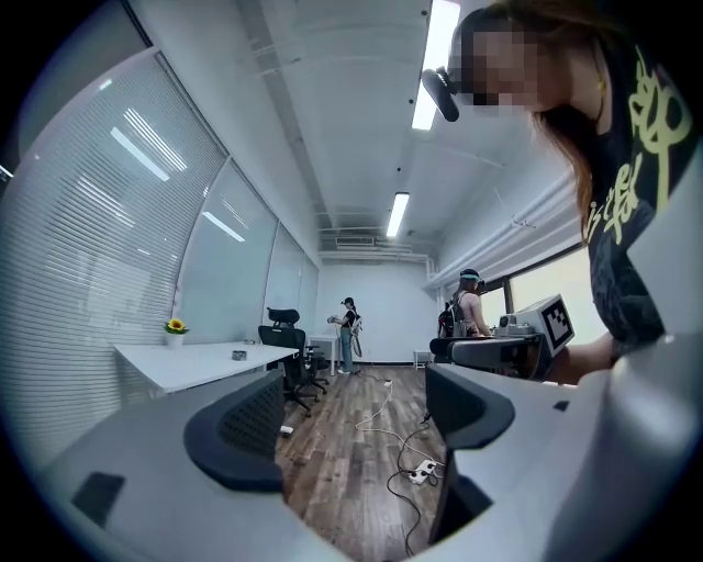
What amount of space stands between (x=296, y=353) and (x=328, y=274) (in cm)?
321.9

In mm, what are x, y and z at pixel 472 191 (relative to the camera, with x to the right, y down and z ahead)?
(2237, -1723, 2482)

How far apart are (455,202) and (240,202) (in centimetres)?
360.4

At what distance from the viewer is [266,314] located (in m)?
1.946

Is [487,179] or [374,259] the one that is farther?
[374,259]

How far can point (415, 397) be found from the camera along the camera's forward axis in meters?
1.990

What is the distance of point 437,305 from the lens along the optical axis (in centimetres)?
390.4

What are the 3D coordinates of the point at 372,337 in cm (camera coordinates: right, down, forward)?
(47.9, 138.0, 402.7)

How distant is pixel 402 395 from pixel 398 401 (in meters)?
0.214

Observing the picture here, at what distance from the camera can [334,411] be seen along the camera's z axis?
5.509 feet

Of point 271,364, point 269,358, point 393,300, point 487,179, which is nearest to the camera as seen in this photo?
point 269,358

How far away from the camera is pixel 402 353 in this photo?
3885mm

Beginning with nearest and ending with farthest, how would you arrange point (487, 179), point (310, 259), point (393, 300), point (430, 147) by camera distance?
point (430, 147) < point (487, 179) < point (310, 259) < point (393, 300)

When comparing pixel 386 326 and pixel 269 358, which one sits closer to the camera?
pixel 269 358

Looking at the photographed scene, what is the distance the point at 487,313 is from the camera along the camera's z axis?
2.757 meters

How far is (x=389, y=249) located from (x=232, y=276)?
11.586 ft

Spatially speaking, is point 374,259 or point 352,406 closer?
point 352,406

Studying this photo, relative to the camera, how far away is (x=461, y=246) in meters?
3.061

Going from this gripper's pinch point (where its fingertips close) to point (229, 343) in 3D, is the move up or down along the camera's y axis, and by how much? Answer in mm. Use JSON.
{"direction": "down", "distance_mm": 496}

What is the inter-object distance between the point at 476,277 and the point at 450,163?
1.994 m

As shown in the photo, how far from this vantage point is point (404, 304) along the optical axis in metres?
4.204

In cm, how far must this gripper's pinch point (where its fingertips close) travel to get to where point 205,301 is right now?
151.0

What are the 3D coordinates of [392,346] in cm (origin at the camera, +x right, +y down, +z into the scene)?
(97.4, 160.0, 394.6)

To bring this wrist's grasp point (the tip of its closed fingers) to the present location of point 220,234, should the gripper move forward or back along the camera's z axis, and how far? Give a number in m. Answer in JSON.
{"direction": "forward", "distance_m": 1.060}

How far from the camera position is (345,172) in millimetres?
2608

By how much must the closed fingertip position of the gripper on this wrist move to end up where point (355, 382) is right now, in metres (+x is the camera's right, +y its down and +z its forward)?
(0.018, 1.747, 2.604)

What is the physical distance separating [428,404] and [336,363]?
162.34 inches
